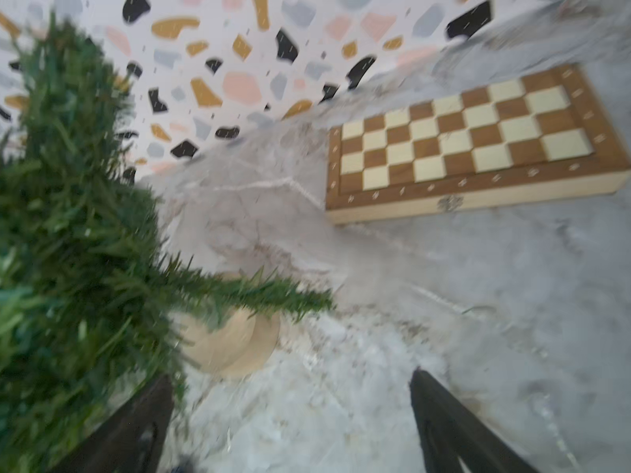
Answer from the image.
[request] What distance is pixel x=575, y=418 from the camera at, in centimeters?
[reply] Approx. 19.2 centimeters.
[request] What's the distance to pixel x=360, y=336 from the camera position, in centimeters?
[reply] Approx. 25.6 centimeters.
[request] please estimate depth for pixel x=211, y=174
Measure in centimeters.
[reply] Approx. 44.2 centimeters.
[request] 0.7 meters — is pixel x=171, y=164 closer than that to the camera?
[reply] Yes.
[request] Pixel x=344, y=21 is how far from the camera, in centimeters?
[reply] Approx. 35.8 centimeters.
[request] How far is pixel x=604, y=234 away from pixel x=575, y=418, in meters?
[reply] Approx. 0.132 meters.
